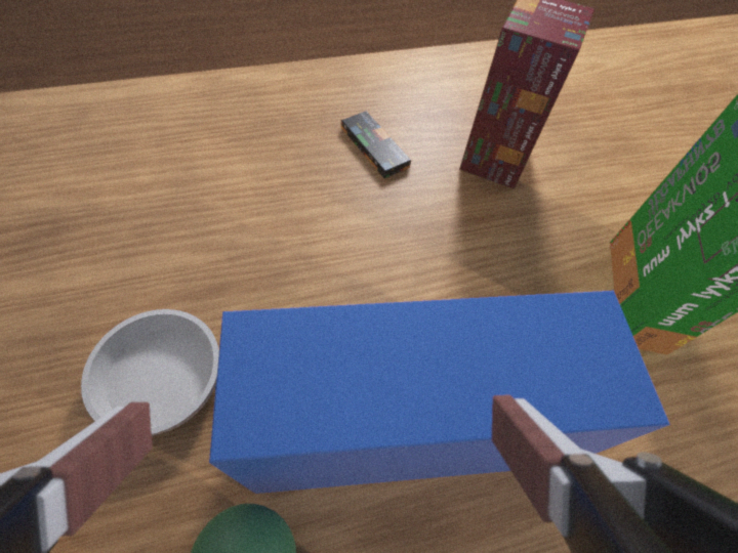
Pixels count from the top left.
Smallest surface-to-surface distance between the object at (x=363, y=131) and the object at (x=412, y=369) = 195 millimeters
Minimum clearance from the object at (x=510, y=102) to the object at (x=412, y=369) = 179 millimeters
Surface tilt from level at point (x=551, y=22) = 0 degrees
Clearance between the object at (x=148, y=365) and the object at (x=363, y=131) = 213 millimeters
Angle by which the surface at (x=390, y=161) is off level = 1 degree
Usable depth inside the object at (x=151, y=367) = 16 millimeters
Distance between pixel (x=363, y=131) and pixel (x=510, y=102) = 147 millimeters
